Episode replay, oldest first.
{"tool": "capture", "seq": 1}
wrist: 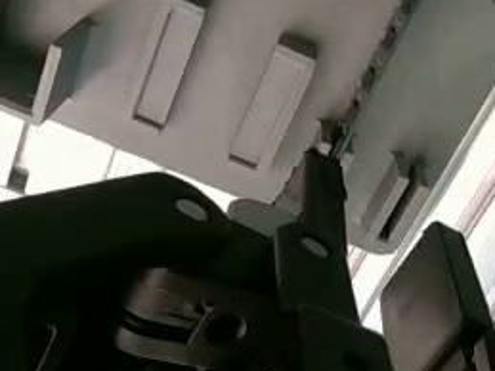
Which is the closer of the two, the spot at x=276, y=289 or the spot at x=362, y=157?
the spot at x=276, y=289
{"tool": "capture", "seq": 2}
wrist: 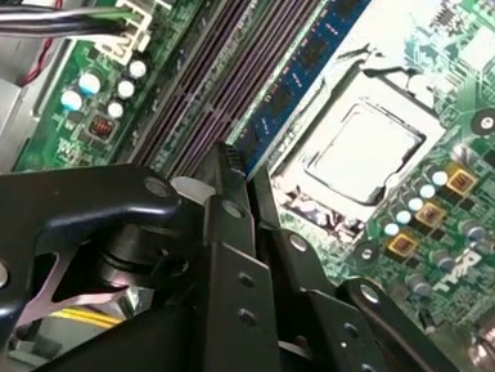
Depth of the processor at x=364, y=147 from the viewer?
21.0 cm
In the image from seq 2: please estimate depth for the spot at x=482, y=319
26.7 cm
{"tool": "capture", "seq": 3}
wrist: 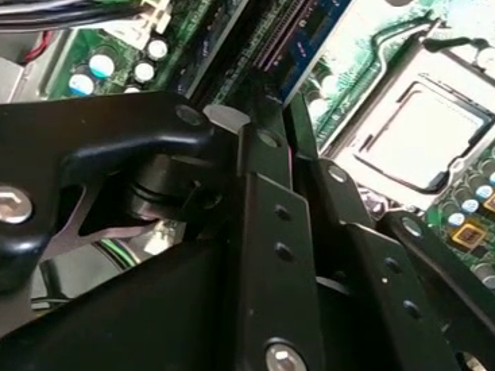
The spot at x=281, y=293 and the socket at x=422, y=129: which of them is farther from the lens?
the socket at x=422, y=129
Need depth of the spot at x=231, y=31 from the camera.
15.9 cm
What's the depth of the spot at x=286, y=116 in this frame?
15.3 cm
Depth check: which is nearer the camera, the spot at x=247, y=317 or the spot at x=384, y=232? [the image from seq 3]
the spot at x=247, y=317
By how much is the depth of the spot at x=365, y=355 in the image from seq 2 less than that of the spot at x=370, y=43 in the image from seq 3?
7.7 cm
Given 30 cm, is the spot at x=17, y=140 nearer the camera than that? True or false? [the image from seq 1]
false
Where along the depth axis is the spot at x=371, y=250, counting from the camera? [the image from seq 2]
24.0 cm
